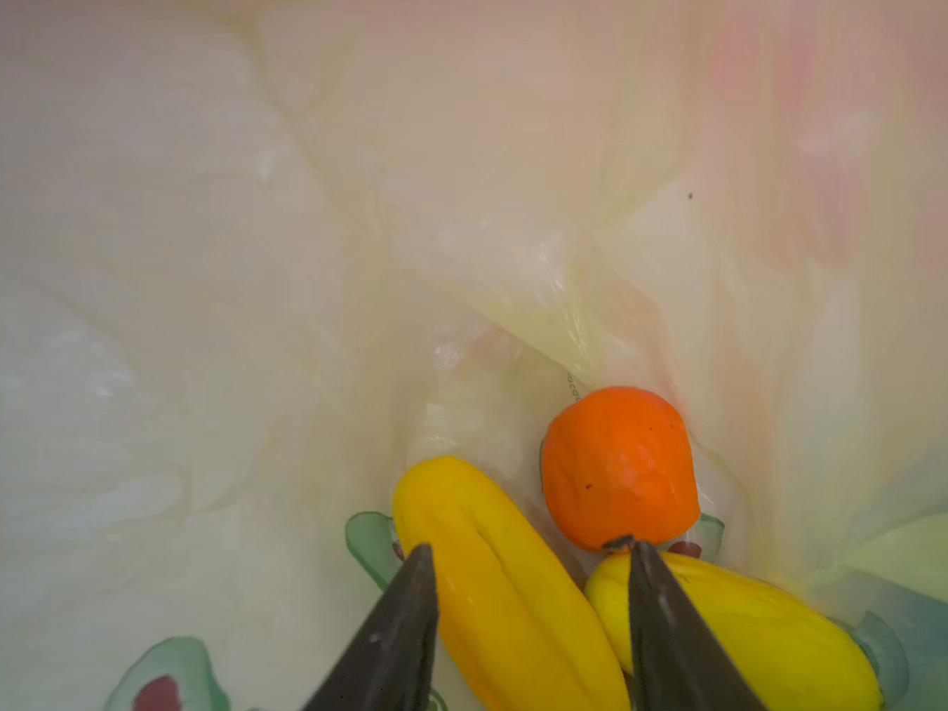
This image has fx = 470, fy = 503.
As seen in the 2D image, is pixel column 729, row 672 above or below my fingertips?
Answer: below
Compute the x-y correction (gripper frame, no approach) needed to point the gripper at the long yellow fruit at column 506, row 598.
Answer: 7mm to the left, then 89mm down
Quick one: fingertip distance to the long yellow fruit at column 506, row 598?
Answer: about 103mm
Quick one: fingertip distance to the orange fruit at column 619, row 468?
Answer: about 121mm
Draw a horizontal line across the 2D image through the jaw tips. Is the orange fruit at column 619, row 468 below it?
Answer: no
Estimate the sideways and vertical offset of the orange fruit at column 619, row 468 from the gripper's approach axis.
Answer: 42mm to the right, then 67mm down
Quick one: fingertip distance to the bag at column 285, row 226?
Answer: about 266mm
